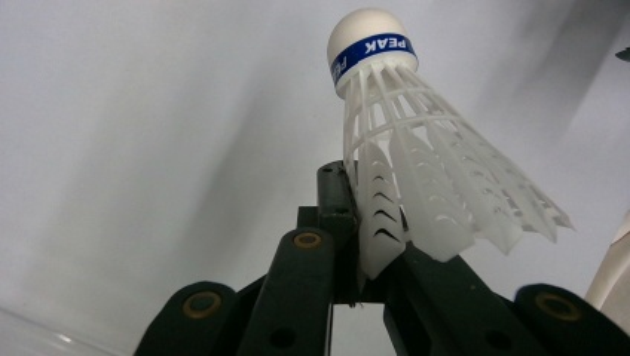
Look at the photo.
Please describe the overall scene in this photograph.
A white shuttlecock with a lettered band around its base is positioned at the jaws of a dark mechanical gripper. The gripper's jointed parts extend across the lower portion of the view. Behind them is a plain, pale grey surface with soft shadows, and a beige object is partly visible at the right edge.
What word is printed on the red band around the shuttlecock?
The band is blue rather than red, and the word printed on it is "PEAK".
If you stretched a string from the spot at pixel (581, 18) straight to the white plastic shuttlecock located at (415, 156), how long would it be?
10 inches
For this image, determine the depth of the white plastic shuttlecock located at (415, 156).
3 inches
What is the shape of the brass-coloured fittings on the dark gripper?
The brass-coloured fittings are round.
